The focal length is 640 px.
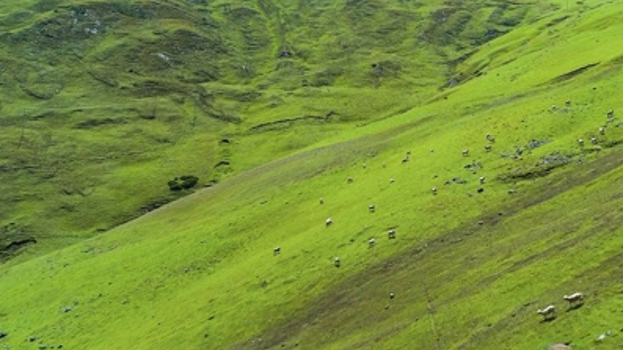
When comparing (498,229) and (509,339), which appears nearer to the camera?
(509,339)

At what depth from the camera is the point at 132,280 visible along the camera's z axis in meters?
60.3

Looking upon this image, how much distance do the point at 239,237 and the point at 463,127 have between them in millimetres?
25809

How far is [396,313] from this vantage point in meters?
34.6

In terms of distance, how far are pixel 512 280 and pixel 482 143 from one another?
2731cm

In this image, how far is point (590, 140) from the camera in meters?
46.6

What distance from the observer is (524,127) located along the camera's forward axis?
184ft

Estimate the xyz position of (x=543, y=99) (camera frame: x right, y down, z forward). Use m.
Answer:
(24.00, -7.76, 63.94)

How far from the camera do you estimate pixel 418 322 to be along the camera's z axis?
32.3 m

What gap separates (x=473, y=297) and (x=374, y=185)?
2774cm

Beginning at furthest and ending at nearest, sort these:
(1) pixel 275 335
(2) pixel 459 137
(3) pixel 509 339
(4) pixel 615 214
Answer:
1. (2) pixel 459 137
2. (1) pixel 275 335
3. (4) pixel 615 214
4. (3) pixel 509 339

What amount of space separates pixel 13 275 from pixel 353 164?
139 ft

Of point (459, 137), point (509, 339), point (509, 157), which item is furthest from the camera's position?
point (459, 137)

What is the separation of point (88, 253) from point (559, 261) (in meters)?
58.8

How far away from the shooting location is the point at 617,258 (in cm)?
2880

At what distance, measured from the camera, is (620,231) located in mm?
30624

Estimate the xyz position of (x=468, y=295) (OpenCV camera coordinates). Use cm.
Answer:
(806, 618, 3240)

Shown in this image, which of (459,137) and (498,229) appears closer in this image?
(498,229)

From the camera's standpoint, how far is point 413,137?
241ft

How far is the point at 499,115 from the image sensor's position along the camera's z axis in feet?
212

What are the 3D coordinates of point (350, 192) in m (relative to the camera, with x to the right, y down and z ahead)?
(3.82, 1.64, 60.99)

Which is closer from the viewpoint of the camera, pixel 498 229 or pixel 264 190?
pixel 498 229

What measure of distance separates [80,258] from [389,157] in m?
37.1
